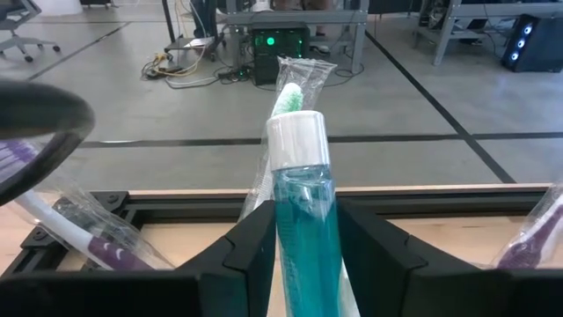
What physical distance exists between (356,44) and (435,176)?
5.738 ft

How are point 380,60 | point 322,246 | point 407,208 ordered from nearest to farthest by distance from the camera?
point 322,246 → point 407,208 → point 380,60

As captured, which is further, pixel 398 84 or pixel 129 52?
pixel 129 52

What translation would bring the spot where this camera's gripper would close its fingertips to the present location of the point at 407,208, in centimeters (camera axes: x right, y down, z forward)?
(10.6, 2.5, 15.6)

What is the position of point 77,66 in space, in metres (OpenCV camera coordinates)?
(-2.411, -1.110, 3.306)

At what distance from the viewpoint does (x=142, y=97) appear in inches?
103.84

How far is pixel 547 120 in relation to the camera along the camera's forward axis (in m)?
2.160

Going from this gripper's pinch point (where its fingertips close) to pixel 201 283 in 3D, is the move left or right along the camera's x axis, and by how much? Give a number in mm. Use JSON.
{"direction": "left", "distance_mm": 20}

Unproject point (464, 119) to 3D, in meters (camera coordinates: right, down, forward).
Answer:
(1.409, -0.326, 2.202)

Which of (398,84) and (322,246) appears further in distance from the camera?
(398,84)

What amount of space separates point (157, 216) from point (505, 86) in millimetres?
3346

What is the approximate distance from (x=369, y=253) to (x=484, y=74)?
142.08 inches

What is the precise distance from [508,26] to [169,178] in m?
3.940

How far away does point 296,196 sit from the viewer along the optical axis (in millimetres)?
95

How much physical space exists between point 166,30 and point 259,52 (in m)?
2.390

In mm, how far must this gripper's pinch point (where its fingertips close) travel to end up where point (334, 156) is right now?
1777

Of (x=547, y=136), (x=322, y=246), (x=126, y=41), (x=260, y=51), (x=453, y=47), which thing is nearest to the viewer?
(x=322, y=246)

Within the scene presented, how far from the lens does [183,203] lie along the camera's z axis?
0.868 feet

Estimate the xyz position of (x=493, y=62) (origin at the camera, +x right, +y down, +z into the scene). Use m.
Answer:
(2.369, -1.103, 3.168)

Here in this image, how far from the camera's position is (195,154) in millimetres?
1913

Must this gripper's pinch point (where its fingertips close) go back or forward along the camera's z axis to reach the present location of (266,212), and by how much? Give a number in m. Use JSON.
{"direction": "back", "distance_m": 0.018}

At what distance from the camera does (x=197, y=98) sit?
2.603 m

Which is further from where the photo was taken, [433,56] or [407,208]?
[433,56]

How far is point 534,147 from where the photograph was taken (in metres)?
1.885

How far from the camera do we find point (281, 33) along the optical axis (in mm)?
2584

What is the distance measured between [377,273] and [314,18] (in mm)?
2939

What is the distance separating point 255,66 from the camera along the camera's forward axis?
2.750 metres
